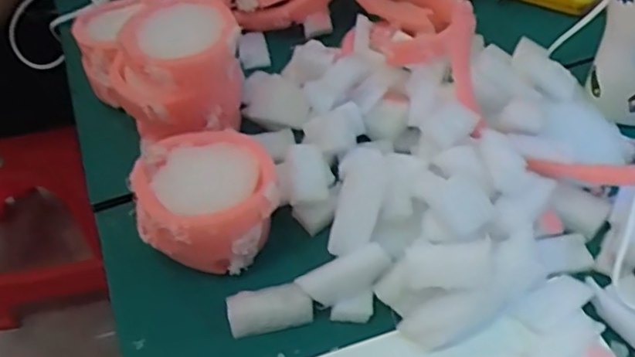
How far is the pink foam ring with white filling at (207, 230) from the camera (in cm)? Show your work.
Edges: (129, 180), (276, 180)
Physical size: about 11.6 cm
Size in the image = 276 - 129 = 147 px
Focal length: about 610 px
Depth = focal length * physical size / size in the image = 610 * 11.6 / 147 = 48.1 cm
